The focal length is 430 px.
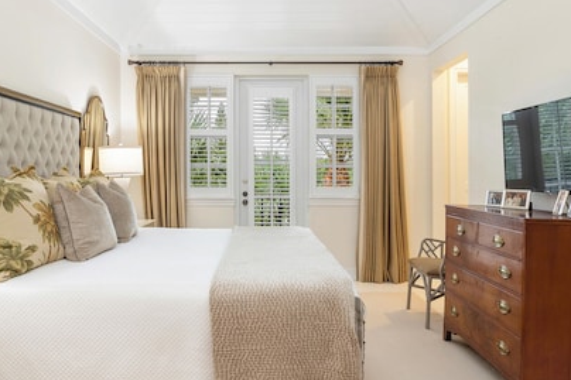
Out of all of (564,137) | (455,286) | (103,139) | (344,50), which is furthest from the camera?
(344,50)

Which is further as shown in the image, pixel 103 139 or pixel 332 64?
pixel 332 64

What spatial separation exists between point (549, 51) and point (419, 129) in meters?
2.07

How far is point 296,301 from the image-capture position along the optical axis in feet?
5.74

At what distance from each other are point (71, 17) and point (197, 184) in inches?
83.0

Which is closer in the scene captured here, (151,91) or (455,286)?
(455,286)

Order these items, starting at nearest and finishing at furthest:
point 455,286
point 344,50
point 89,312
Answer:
1. point 89,312
2. point 455,286
3. point 344,50

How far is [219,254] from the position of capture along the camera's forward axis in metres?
2.45

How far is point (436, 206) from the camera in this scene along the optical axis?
489 centimetres

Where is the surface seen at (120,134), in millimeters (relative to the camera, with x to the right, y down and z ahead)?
(-1873, -626, 4781)

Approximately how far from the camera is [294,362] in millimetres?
1738

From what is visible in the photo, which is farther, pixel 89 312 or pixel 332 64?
pixel 332 64

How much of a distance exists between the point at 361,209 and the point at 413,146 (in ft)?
3.08

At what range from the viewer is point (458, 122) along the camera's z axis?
4967 mm

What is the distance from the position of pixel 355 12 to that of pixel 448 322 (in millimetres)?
3138

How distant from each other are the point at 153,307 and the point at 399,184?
3602 mm

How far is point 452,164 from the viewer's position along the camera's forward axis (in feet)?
16.3

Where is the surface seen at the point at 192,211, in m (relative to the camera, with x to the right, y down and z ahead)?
(-1.07, 0.24, 4.90)

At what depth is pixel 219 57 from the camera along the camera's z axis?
4819mm

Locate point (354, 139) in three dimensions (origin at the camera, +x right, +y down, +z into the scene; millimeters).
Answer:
(773, -582, 4947)

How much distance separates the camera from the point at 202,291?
1.77 metres

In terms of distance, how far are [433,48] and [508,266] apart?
3128 mm

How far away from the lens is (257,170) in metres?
4.98
